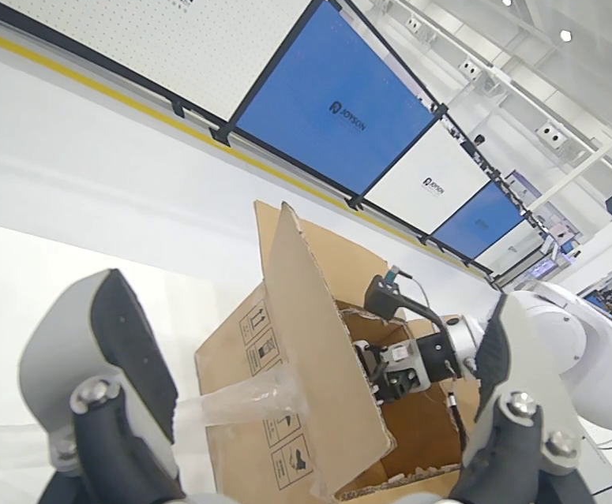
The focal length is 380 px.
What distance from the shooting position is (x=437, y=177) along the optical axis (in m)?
3.517

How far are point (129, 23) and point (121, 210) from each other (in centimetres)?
111.1

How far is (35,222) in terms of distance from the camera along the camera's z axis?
122.6 cm

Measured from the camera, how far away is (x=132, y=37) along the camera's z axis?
79.70 inches

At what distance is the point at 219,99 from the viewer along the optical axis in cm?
239.3

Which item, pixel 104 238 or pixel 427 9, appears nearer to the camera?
pixel 104 238

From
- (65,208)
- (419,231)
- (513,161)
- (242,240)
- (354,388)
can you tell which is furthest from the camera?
(513,161)

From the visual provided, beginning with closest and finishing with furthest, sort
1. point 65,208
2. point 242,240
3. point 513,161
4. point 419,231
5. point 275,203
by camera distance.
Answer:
point 65,208 → point 242,240 → point 275,203 → point 419,231 → point 513,161

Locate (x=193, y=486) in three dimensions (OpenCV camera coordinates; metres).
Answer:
(-0.119, 0.248, 0.379)

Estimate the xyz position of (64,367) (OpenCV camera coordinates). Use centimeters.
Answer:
(-5.4, 2.6, 8.2)

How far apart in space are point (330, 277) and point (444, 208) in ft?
12.006

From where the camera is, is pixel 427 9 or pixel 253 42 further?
pixel 427 9

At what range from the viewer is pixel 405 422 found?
22.51 inches

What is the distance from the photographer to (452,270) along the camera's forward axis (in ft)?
13.818

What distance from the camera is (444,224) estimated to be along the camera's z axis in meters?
4.065

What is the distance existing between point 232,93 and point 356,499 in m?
2.455

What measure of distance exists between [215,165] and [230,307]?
184.4 centimetres

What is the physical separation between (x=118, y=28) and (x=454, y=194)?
3079 mm

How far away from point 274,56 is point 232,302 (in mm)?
2101

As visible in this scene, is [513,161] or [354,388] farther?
[513,161]

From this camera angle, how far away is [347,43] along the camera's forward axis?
2.378 metres

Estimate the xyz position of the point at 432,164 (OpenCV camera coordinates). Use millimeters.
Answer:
(1121, -775, 3377)

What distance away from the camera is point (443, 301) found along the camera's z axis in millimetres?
3357
